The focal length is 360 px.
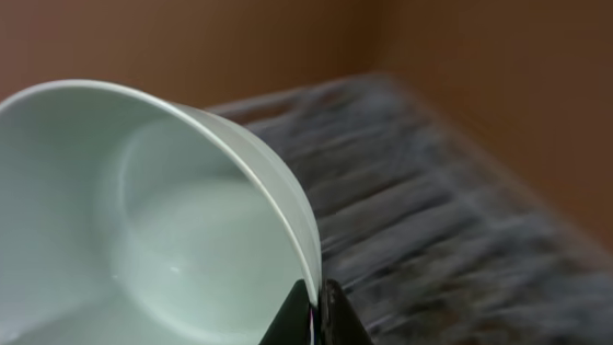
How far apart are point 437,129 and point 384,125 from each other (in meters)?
0.090

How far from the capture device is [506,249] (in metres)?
0.448

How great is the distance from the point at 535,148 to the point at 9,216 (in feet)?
1.857

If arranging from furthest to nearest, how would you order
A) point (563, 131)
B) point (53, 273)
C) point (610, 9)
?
point (563, 131), point (610, 9), point (53, 273)

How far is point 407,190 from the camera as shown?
49.3 cm

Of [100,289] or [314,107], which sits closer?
[100,289]

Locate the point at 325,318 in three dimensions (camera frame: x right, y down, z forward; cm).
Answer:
(0.4, 2.9, 7.2)

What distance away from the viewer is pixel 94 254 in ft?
0.448

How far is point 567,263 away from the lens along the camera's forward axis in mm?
445

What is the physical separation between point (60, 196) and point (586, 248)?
581mm

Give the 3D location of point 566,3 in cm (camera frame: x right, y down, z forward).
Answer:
(31.1, -20.1, 40.8)

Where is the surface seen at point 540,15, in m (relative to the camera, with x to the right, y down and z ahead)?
(0.295, -0.197, 0.432)

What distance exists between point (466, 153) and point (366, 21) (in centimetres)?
27.5

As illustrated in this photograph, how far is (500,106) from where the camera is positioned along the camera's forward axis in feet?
1.672

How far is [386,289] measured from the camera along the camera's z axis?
0.399 m

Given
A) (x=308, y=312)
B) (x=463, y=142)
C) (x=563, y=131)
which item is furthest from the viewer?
(x=463, y=142)

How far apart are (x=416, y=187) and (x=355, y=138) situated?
0.387 ft

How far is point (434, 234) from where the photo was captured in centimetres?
45.1

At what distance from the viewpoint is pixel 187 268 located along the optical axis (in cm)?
13.9

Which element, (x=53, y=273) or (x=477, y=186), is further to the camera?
(x=477, y=186)

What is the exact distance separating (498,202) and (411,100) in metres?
0.223

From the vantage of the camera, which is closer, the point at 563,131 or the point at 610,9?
the point at 610,9

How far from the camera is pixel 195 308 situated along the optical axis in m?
0.138
